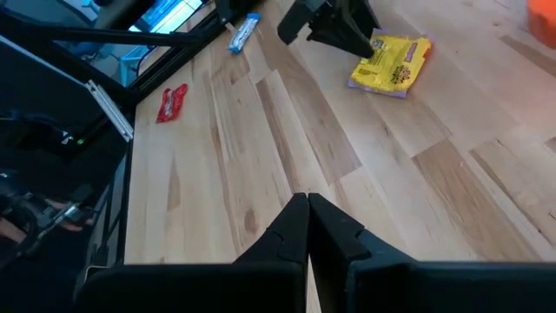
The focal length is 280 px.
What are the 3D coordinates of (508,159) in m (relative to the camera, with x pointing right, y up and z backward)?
(0.189, -0.003, -0.234)

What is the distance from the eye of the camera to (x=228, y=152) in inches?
16.94

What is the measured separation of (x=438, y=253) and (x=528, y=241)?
0.201 feet

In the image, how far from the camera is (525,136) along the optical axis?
0.770ft

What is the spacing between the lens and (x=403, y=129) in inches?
11.61

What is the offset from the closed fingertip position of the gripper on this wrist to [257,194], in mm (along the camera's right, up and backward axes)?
(-44, -30, -255)

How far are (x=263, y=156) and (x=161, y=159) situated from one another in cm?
24.4

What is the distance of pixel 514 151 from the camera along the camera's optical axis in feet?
0.767

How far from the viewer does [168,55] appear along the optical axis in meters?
0.661

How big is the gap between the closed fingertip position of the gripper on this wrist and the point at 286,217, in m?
0.029

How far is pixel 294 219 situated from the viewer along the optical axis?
0.264ft

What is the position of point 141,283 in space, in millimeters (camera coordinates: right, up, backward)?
(-18, -16, -35)

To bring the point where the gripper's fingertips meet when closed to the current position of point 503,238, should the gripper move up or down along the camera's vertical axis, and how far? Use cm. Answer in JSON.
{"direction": "down", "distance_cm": 4.5}

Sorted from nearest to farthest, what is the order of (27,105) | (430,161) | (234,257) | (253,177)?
(430,161)
(234,257)
(253,177)
(27,105)

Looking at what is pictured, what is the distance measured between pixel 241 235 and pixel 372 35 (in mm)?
301

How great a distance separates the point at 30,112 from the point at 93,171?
0.197 meters

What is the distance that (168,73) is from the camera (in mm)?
652

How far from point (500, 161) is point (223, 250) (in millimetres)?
307

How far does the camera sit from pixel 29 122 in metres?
0.663

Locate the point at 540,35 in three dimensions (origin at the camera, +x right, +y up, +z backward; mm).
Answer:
(234, 110, -255)

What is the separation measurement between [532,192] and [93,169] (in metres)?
0.835

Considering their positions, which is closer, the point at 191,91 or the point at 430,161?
the point at 430,161

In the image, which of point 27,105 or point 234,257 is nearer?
point 234,257

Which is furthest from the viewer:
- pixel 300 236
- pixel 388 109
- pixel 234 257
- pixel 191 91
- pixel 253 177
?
pixel 191 91

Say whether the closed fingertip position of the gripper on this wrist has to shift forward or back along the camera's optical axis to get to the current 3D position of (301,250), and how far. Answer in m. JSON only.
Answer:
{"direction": "back", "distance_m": 0.046}

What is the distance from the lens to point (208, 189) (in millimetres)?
419

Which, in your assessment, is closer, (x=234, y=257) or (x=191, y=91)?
(x=234, y=257)
